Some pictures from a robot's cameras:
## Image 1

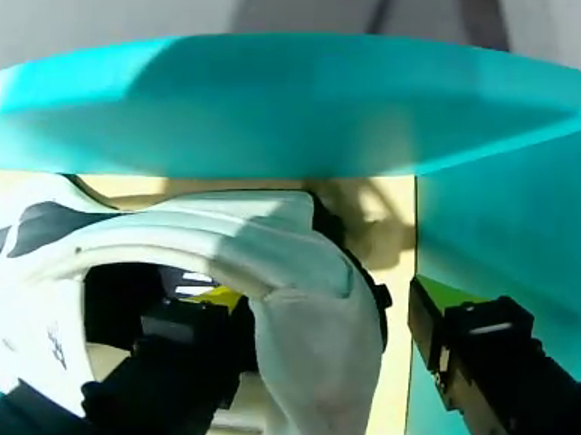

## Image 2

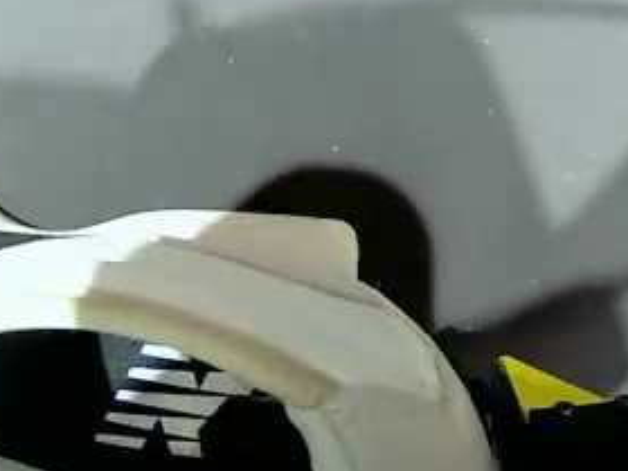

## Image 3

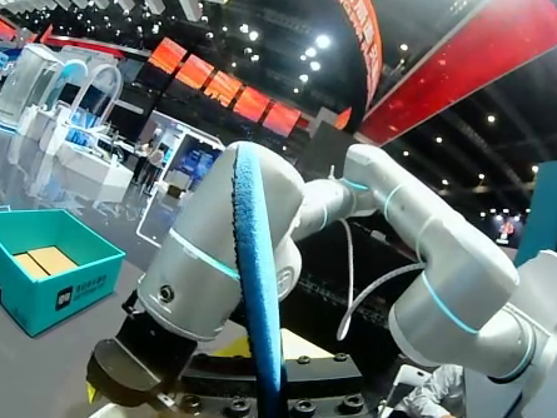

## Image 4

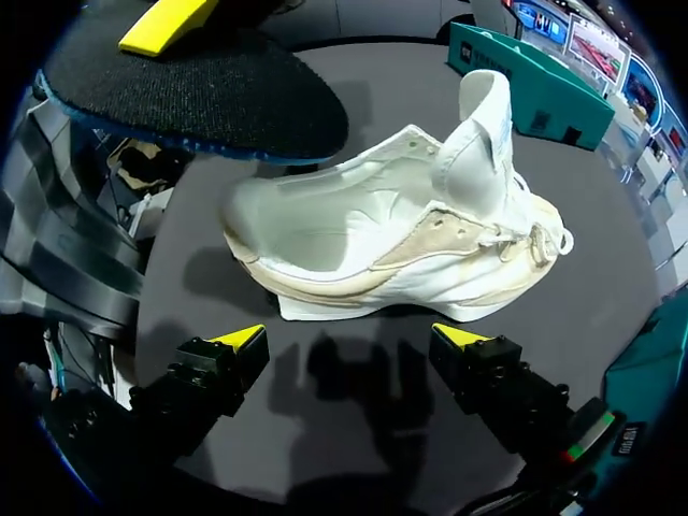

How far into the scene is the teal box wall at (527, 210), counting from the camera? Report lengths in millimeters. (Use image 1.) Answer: Approx. 78 mm
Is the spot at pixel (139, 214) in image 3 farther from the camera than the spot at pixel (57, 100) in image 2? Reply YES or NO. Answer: YES
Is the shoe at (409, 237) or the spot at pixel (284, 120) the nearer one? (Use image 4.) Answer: The spot at pixel (284, 120)
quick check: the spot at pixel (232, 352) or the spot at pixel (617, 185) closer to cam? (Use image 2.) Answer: The spot at pixel (232, 352)
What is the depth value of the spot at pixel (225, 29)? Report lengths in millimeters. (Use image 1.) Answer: Approx. 165 mm
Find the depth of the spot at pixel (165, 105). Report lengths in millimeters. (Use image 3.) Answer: Approx. 6214 mm
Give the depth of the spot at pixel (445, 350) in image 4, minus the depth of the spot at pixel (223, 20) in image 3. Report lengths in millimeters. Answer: -4759 mm
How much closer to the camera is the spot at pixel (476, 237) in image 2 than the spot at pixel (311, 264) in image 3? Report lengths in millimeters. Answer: 2240 mm
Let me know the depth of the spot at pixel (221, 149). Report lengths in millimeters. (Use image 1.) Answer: Approx. 84 mm
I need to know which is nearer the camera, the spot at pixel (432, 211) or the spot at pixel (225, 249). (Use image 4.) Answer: The spot at pixel (432, 211)
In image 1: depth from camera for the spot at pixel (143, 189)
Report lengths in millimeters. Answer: Approx. 172 mm
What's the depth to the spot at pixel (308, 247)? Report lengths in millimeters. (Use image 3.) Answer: Approx. 2402 mm
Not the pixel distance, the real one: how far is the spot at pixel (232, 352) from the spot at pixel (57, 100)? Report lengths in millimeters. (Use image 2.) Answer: Approx. 128 mm
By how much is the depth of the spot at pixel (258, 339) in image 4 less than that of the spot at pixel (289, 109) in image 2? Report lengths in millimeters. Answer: 55 mm
